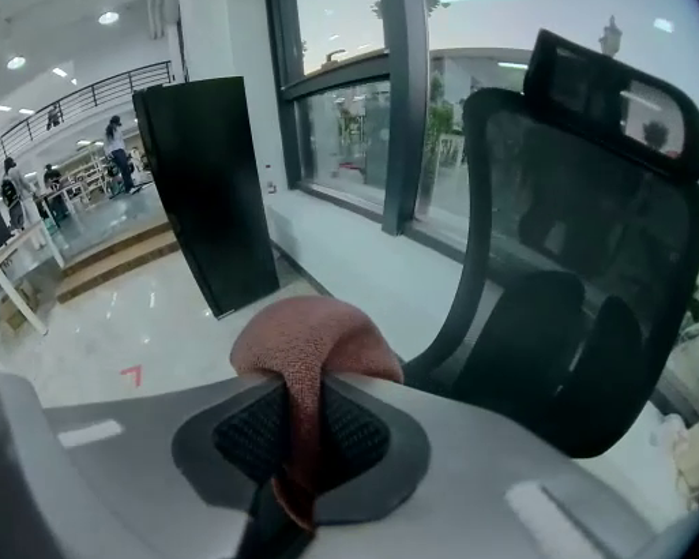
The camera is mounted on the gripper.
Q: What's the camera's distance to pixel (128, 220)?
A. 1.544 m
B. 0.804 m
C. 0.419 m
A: A. 1.544 m
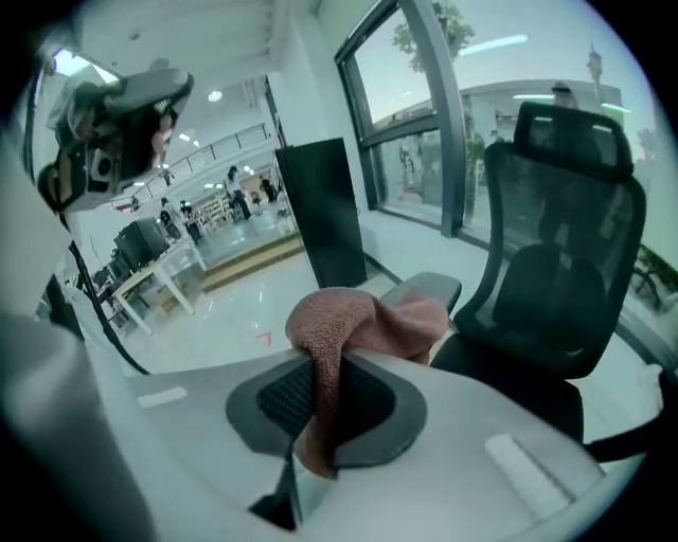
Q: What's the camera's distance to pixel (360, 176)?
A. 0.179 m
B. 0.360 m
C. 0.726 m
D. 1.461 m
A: D. 1.461 m
